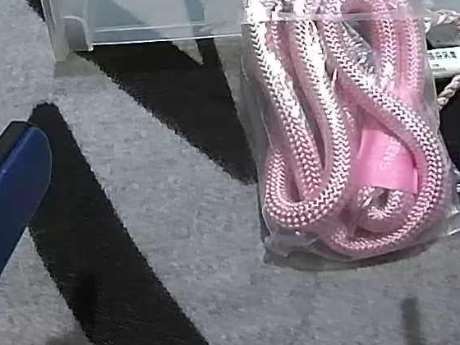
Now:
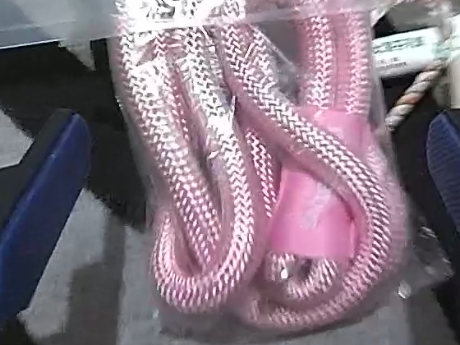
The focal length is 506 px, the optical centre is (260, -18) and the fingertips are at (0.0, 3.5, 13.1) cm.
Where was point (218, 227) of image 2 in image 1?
[321, 165]
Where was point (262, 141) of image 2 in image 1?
[350, 106]
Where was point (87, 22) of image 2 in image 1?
[192, 27]
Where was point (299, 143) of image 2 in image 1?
[379, 105]
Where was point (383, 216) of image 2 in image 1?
[437, 166]
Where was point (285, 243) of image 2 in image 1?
[367, 180]
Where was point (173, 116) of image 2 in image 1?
[287, 83]
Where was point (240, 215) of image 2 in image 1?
[337, 156]
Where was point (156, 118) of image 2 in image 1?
[274, 84]
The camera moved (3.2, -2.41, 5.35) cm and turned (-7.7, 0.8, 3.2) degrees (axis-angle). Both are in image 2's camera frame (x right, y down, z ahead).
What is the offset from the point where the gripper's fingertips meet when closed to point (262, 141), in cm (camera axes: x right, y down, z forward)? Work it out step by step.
Same point in image 1: (350, 106)
Lens distortion: small
With the camera's turn undone = (350, 106) rotated by (7.7, -0.8, -3.2) degrees = (346, 31)
Shift in y = 31 - 141 = -110 px
Pixels from centre = 31 - (-18) = 49 px
Depth = (focal length * move down - pixels from centre * move ahead) / shift = (506 * (-2.41) - 49 * 5.35) / (-110) = (-1219.46 - 262.15) / (-110) = -1481.61 / (-110) = 13.5 cm
Right of the camera: about 0.0 cm
Down from the camera: about 4.4 cm
Offset = (right, down, depth) - fingertips = (0.0, 4.4, 13.5) - (0.0, 3.5, 13.1) = (0.0, 0.9, 0.4) cm
If I closed now, would that point be between the fingertips? yes
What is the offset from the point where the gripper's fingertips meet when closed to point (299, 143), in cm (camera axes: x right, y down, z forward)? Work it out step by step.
Same point in image 1: (379, 105)
Lens distortion: small
With the camera's turn undone = (379, 105) rotated by (7.7, -0.8, -3.2) degrees = (374, 28)
Shift in y = 28 - 143 = -115 px
Pixels from centre = 28 - (-18) = 46 px
Depth = (focal length * move down - pixels from centre * move ahead) / shift = (506 * (-2.41) - 46 * 5.35) / (-115) = (-1219.46 - 246.1) / (-115) = -1465.56 / (-115) = 12.7 cm
Right of the camera = (x - centre x) * depth / focal length = (299 - 260) * 12.7 / 506 = 1.0 cm
Down from the camera = (y - centre y) * depth / focal length = (143 - (-18)) * 12.7 / 506 = 4.0 cm
Offset = (right, down, depth) - fingertips = (1.0, 4.0, 12.7) - (0.0, 3.5, 13.1) = (1.0, 0.5, -0.4) cm
If I closed now, would that point be between the fingertips? yes
